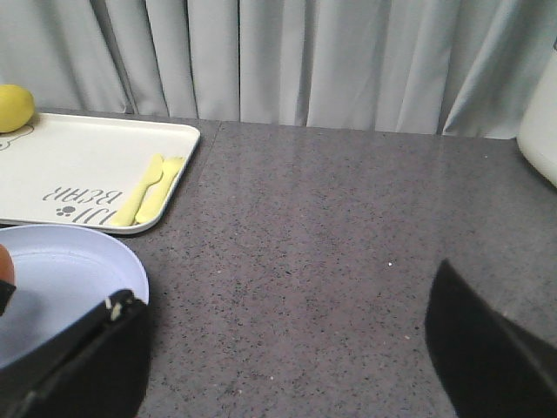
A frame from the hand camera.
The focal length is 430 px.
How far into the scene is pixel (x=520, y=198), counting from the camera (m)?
~0.561m.
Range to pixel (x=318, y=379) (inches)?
~12.9in.
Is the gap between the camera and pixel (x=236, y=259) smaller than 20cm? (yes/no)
No.
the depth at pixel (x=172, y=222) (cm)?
~48.2cm.
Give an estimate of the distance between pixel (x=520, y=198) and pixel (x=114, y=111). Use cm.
~63.0cm.
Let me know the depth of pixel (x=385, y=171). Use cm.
~60.4cm.
